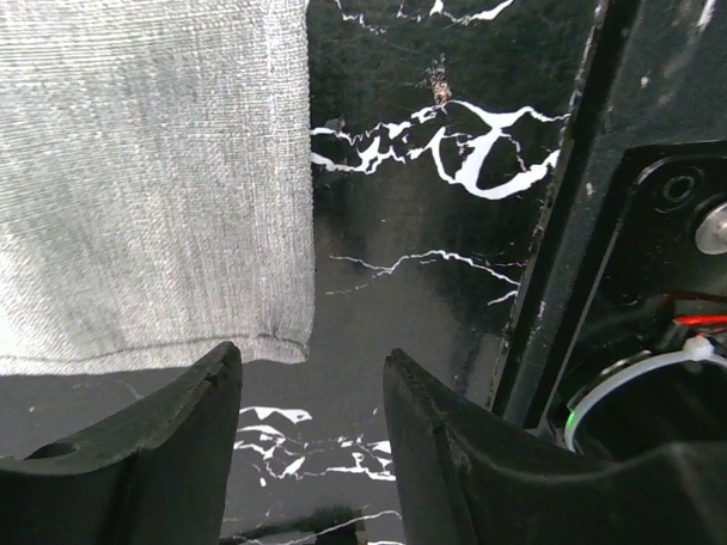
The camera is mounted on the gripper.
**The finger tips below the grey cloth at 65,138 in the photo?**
yes

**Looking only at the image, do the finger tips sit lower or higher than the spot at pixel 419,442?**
higher

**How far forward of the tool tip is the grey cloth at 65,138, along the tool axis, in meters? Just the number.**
0.028

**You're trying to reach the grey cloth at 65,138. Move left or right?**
left

